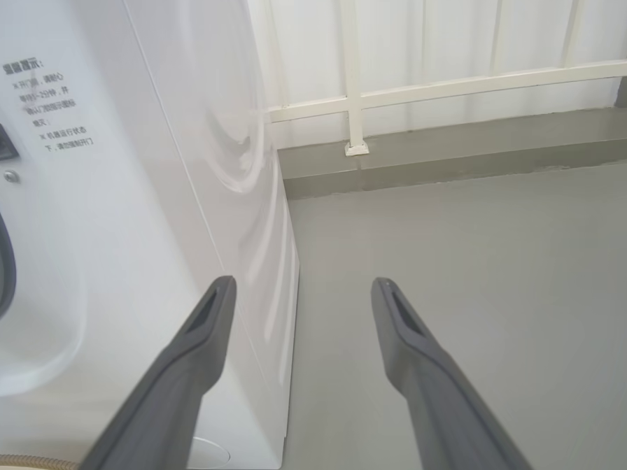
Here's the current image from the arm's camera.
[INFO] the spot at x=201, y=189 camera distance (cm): 25.9
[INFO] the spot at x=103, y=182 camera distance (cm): 18.8
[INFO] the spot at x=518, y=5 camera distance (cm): 81.1
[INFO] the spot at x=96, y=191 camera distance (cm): 19.1
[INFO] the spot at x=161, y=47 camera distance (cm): 21.0
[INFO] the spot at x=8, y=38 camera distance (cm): 14.5
